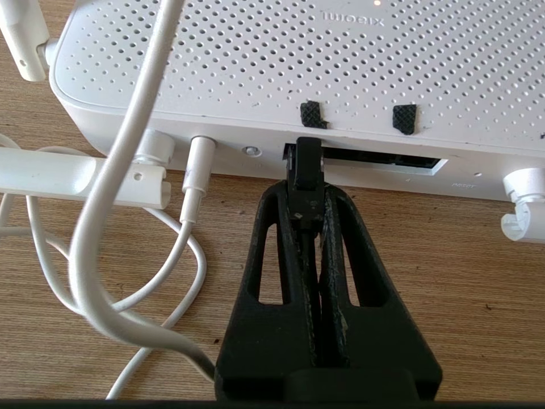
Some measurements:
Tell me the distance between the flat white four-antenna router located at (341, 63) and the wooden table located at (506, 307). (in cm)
10.5 centimetres
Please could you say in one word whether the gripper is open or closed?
Closed
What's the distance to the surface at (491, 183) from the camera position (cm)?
13.5 centimetres
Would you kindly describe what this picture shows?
A black gripper reaches toward the port side of a white Xiaomi router lying on a wooden surface, with white cables on the left.
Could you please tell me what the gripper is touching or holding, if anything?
A black plug at the router's ports
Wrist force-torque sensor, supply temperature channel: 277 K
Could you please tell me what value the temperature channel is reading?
277 K
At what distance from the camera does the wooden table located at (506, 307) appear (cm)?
13.2 centimetres
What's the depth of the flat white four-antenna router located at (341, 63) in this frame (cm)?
12.4 centimetres
